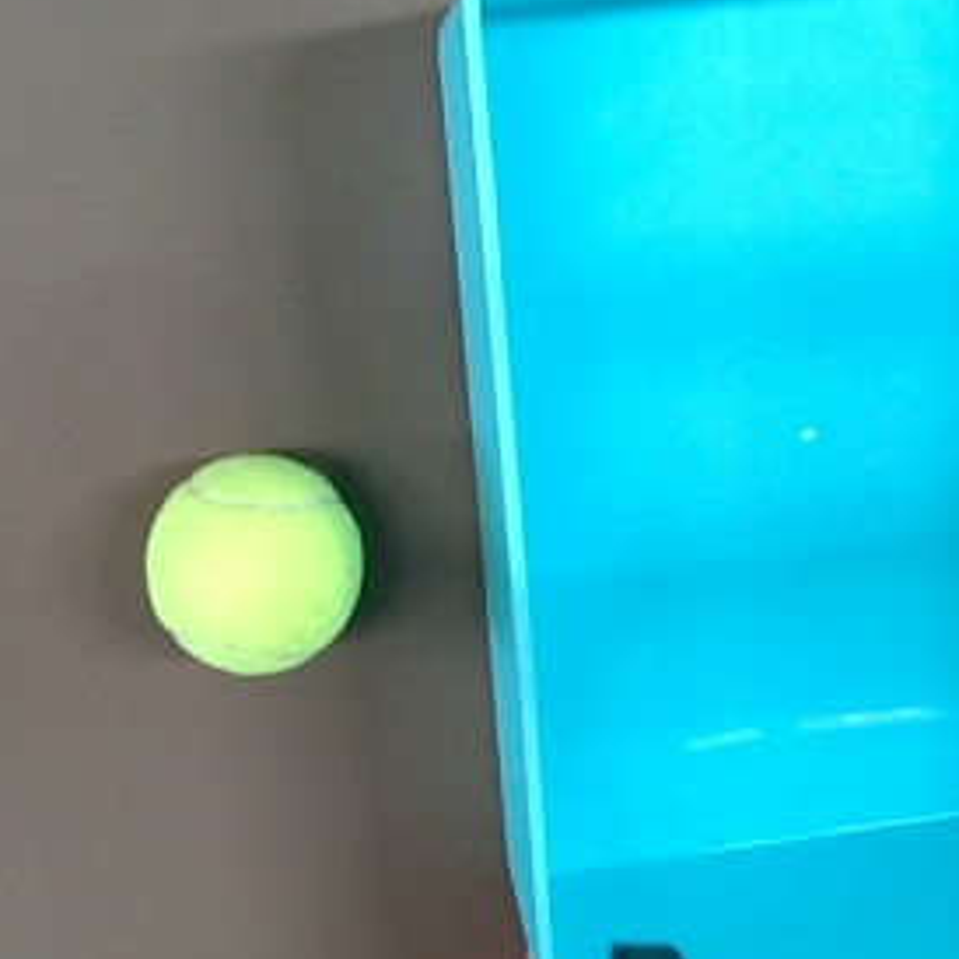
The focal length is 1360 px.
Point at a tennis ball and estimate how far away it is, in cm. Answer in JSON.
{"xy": [257, 565], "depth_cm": 38.8}
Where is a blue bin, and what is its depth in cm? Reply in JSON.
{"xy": [866, 407], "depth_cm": 44.7}
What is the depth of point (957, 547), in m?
0.462
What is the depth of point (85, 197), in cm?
41.4
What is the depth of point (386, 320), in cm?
43.0
